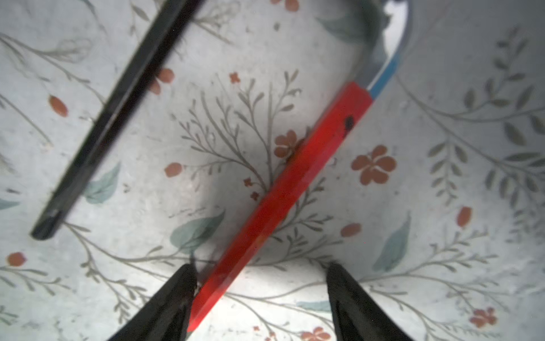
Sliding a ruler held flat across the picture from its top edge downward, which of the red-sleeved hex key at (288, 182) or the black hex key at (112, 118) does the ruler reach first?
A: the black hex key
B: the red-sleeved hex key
A

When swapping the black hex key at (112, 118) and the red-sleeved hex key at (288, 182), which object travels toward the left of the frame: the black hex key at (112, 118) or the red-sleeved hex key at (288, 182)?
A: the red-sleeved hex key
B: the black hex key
A

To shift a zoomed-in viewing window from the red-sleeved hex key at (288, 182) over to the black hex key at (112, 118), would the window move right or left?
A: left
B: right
A

